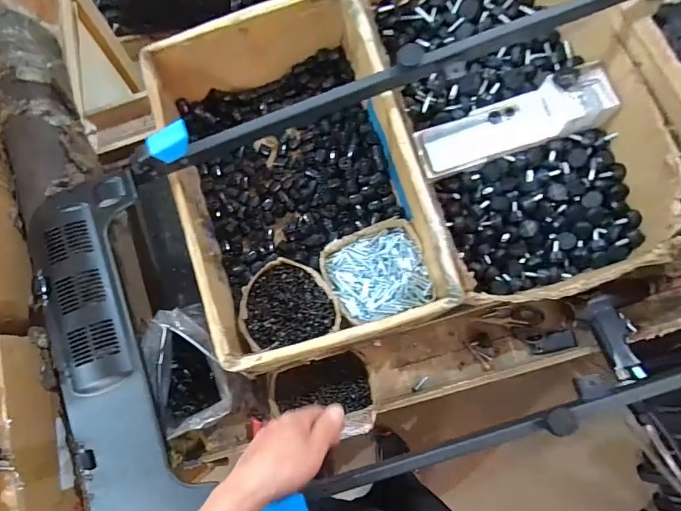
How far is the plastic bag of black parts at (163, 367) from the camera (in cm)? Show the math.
Endpoints: (166, 311), (204, 429)
Physical size ≈ 19.4 cm
Size in pixels = √((204 - 166)² + (429 - 311)²) = 124 px
Focal length ≈ 420 px
Depth = focal length · physical size / size in pixels = 420 · 19.4 / 124 = 65.7 cm
